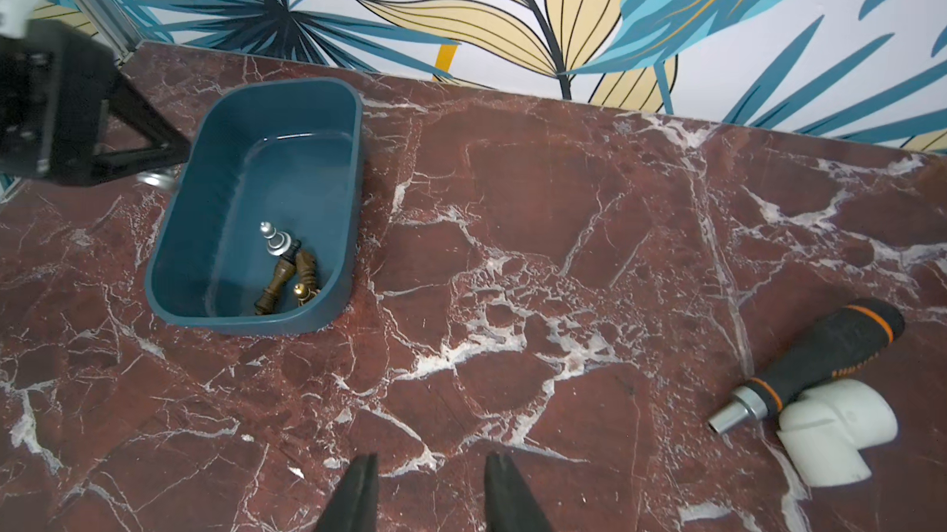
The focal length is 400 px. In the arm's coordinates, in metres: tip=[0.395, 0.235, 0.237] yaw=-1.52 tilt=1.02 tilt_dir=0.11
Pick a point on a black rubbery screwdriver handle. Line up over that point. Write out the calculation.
Black rubbery screwdriver handle: pixel (826, 352)
Spot straight below the gripper: (456, 499)
Offset right in the image ≈ 0.261 m
Offset up in the image ≈ 0.085 m
Image right, in the arm's axes = (cos(yaw), sin(yaw)) = (cos(-1.52), sin(-1.52)) = (0.051, -0.999)
Image up, in the arm's axes = (-sin(yaw), cos(yaw)) = (0.999, 0.051)
Move = offset right · image right + offset up · image up = 0.261 · (0.051, -0.999) + 0.085 · (0.999, 0.051) = (0.098, -0.256) m
Target = tip + move = (0.395, 0.235) + (0.098, -0.256) = (0.493, -0.021) m
Length of the move = √(0.098² + (-0.256)²) = 0.274 m
Already lined up (within 0.02 m)? 0.274 ≥ 0.02, so no
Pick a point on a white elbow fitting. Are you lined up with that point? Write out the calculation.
White elbow fitting: pixel (832, 433)
Spot straight below the gripper: (456, 499)
Offset right in the image ≈ 0.239 m
Offset up in the image ≈ 0.035 m
Image right, in the arm's axes = (cos(yaw), sin(yaw)) = (cos(-1.52), sin(-1.52)) = (0.051, -0.999)
Image up, in the arm's axes = (-sin(yaw), cos(yaw)) = (0.999, 0.051)
Move = offset right · image right + offset up · image up = 0.239 · (0.051, -0.999) + 0.035 · (0.999, 0.051) = (0.047, -0.237) m
Target = tip + move = (0.395, 0.235) + (0.047, -0.237) = (0.442, -0.002) m
Length of the move = √(0.047² + (-0.237)²) = 0.242 m
Lined up (within 0.02 m)? 0.242 ≥ 0.02, so no
